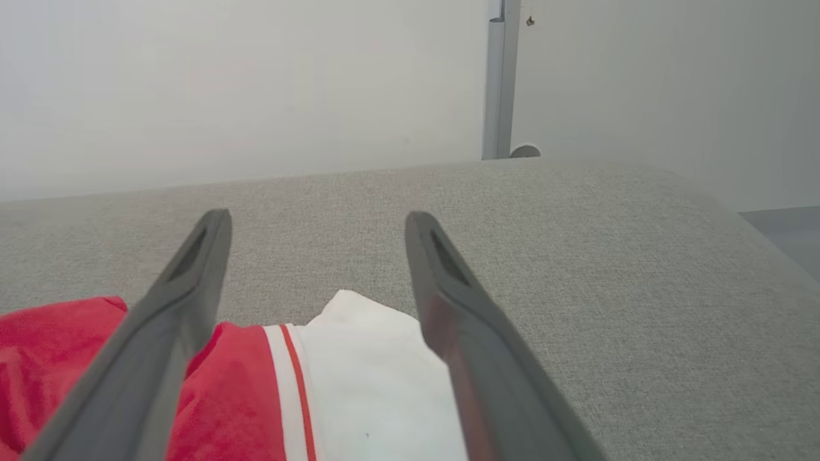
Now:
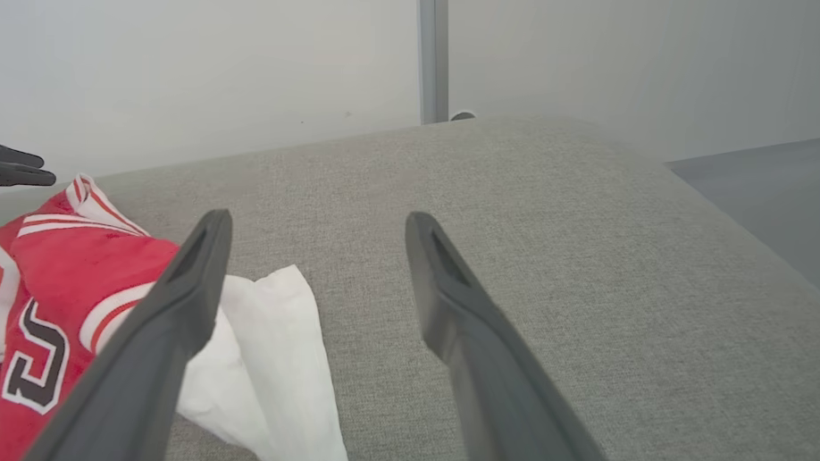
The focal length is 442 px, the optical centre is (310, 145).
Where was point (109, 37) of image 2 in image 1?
[178, 53]
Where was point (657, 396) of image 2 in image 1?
out of view
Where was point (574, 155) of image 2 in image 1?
[656, 209]
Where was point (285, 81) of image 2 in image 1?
[345, 105]
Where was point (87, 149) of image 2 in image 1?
[149, 158]
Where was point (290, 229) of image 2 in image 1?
[349, 264]
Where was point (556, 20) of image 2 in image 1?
[634, 57]
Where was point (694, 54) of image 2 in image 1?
[785, 101]
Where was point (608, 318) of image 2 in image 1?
[695, 400]
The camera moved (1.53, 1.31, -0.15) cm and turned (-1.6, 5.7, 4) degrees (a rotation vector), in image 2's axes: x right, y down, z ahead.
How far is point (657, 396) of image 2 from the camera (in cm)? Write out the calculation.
In image 1: out of view, so can't triangulate
Estimated depth ≈ 17.5 cm
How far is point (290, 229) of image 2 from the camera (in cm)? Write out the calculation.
In image 1: (349, 264)
Lens distortion: small
Without the rotation = (349, 264) rotated by (1.6, -5.7, -4) degrees = (313, 249)
Parallax in x = 313 − 290 = 23 px
Pixels from centre = 313 − 310 = 3 px
Depth = (focal length × move right − pixels from centre × move ahead) ÷ parallax = (442 × 1.53 − 3 × (-0.15)) ÷ 23 = (676.26 − (-0.45)) ÷ 23 = 676.71 ÷ 23 = 29.4 cm
